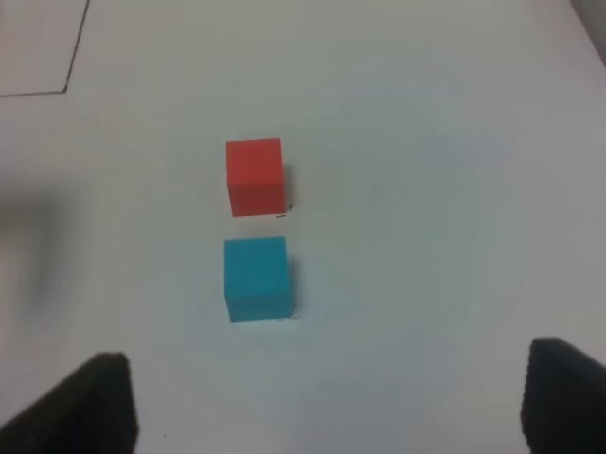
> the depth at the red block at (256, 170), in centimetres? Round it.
40 centimetres
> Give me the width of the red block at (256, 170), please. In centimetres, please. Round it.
4 centimetres
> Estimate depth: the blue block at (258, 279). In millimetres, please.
357 millimetres
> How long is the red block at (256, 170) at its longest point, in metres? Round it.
0.06 metres
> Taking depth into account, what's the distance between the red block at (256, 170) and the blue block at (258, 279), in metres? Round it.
0.09 metres
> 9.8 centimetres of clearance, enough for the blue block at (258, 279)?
Yes
